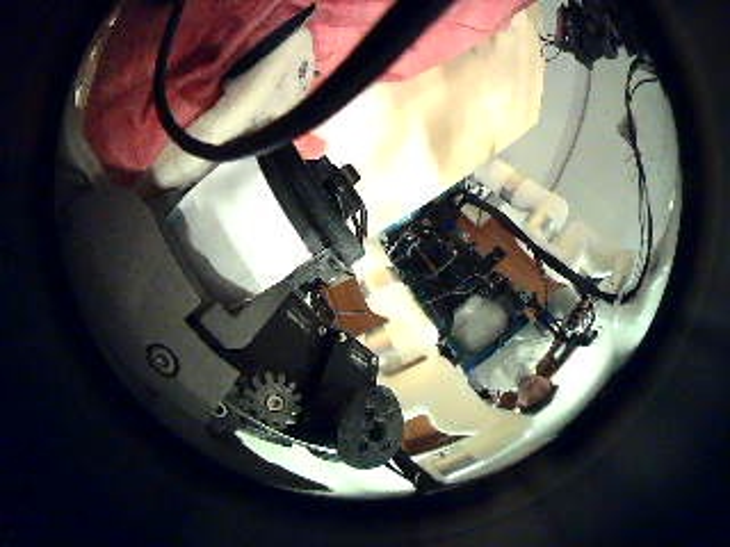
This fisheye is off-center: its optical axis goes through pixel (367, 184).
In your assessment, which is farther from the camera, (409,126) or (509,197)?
(509,197)

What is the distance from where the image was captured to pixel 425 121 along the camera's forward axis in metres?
0.280

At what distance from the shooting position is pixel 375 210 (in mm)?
357

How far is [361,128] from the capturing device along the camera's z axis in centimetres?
24.2

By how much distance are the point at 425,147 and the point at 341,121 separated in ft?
0.559

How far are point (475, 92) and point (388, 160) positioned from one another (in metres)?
0.231

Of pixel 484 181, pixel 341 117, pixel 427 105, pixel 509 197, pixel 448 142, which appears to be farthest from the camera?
pixel 484 181

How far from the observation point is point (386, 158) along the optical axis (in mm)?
292

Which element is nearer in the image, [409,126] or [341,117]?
[341,117]

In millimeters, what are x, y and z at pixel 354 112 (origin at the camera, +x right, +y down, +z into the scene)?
(-18, -98, 225)

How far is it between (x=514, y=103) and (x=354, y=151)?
47.1cm

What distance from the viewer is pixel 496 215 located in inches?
15.37

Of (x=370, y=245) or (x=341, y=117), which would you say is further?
(x=370, y=245)

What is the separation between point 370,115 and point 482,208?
0.403m

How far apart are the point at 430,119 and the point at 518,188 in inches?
13.29

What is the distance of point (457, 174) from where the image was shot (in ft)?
1.345

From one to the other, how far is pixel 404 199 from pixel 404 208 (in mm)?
31

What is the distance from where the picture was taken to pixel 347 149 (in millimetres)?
253

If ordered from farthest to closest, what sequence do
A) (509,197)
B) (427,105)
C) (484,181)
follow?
(484,181)
(509,197)
(427,105)

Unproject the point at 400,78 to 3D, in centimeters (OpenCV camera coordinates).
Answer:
(4.6, -14.9, 21.6)

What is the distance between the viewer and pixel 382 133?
261 mm

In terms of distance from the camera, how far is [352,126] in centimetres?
23.5

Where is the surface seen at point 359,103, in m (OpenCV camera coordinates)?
(-0.011, -0.109, 0.220)
